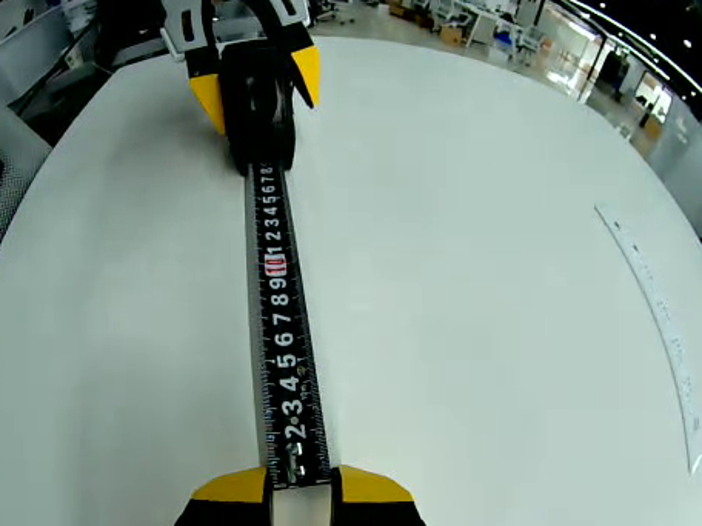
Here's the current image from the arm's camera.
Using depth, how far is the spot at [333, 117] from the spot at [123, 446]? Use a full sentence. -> The distance of the spot at [333, 117] from the spot at [123, 446] is about 28.6cm.
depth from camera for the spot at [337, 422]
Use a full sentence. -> The depth of the spot at [337, 422] is 13.2cm.
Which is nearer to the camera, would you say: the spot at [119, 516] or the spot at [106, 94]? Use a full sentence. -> Comparing the spot at [119, 516] and the spot at [106, 94], the smaller distance from the camera belongs to the spot at [119, 516].
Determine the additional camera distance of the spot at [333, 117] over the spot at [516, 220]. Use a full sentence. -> Relative to the spot at [516, 220], the spot at [333, 117] is further back by 4.0cm.
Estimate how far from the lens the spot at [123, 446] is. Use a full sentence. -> Measured from the camera, the spot at [123, 446] is 10.5cm away.
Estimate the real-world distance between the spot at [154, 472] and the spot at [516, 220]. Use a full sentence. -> The segment joining the spot at [154, 472] and the spot at [516, 220] has a length of 28.1cm.
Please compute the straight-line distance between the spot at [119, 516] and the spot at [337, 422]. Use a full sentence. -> The real-world distance between the spot at [119, 516] and the spot at [337, 422] is approximately 11.6cm.
